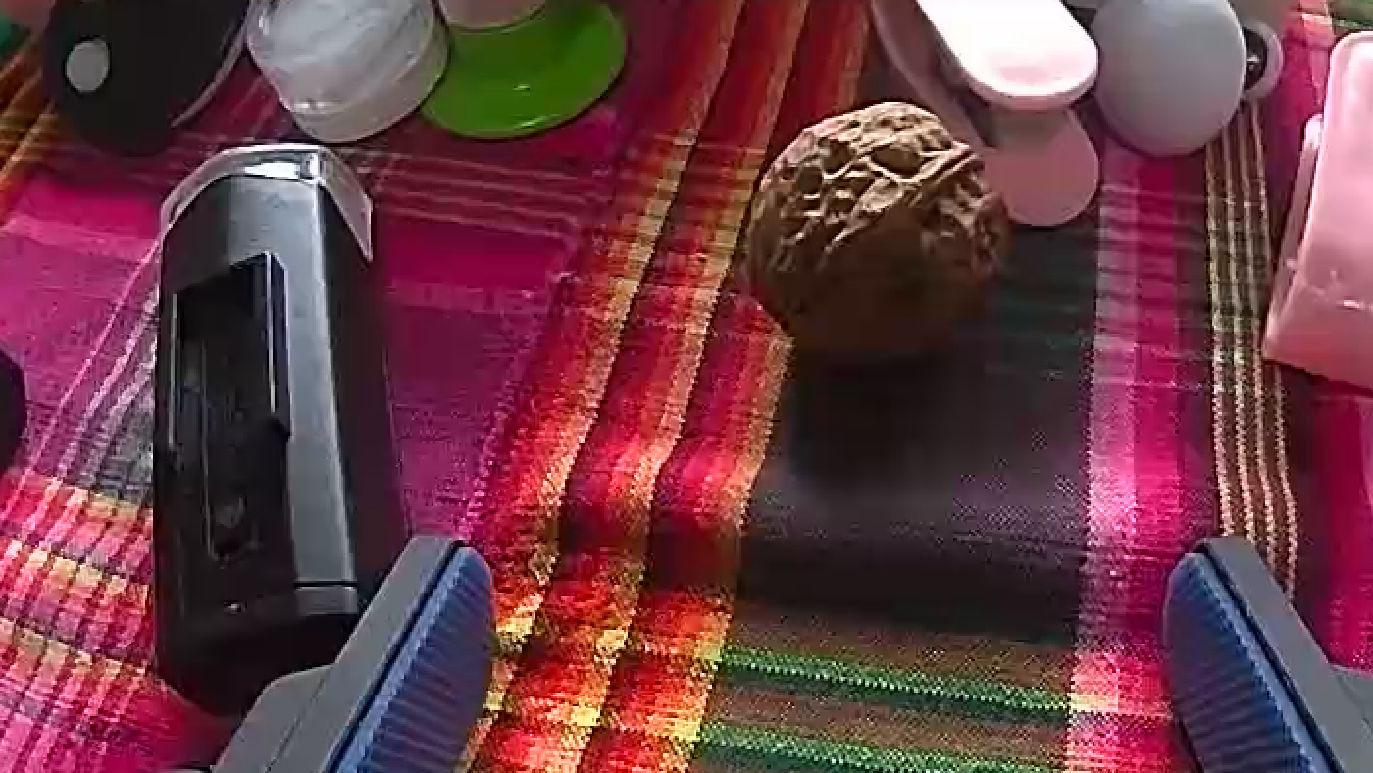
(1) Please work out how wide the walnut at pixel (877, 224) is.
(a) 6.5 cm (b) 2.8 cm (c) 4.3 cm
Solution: (b) 2.8 cm
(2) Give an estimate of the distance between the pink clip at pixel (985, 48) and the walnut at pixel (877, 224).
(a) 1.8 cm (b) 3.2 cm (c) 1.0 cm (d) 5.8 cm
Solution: (b) 3.2 cm
